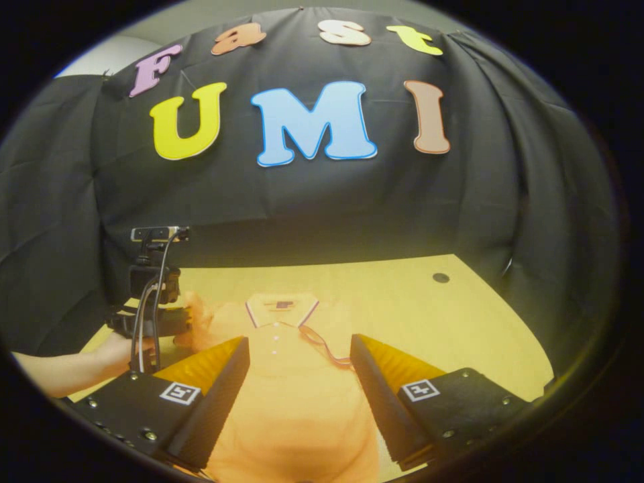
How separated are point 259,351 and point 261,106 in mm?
728

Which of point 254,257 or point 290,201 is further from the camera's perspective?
point 254,257

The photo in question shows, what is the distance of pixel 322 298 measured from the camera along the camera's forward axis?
0.517m

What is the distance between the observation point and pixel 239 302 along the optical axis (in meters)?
0.499

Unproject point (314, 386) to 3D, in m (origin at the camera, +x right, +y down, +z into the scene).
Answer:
(-0.005, 0.274, 0.282)

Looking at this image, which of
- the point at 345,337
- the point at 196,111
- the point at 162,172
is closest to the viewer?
the point at 345,337

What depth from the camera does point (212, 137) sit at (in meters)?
0.531

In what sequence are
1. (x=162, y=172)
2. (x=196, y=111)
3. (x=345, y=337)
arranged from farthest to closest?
(x=162, y=172)
(x=196, y=111)
(x=345, y=337)

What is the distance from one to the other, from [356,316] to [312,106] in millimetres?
648

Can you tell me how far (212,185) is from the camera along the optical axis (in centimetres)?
59.3

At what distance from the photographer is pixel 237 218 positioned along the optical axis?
2.076 feet

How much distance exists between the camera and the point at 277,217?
0.634 meters

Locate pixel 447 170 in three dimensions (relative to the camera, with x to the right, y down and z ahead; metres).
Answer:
(0.414, -0.263, 0.576)

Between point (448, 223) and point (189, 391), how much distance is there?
0.784 m

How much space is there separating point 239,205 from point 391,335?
57.9 cm

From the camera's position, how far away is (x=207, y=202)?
61.2 cm

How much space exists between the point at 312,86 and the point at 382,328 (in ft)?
2.479

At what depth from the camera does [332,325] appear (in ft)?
1.398

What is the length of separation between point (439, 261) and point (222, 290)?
69.5cm

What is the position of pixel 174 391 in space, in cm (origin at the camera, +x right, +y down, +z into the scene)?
(-5.9, 7.1, 5.0)

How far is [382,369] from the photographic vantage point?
0.306 feet

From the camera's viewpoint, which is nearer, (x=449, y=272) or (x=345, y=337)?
(x=345, y=337)
